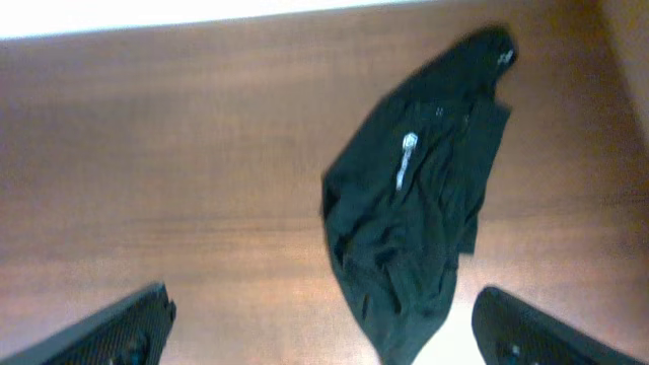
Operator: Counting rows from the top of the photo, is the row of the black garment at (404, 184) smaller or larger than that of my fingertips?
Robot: smaller
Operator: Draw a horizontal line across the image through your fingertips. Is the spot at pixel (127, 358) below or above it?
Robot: below
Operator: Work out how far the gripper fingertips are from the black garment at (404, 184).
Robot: 42.7 centimeters
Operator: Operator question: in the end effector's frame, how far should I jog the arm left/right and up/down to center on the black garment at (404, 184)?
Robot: right by 12.3 centimeters and down by 14.0 centimeters
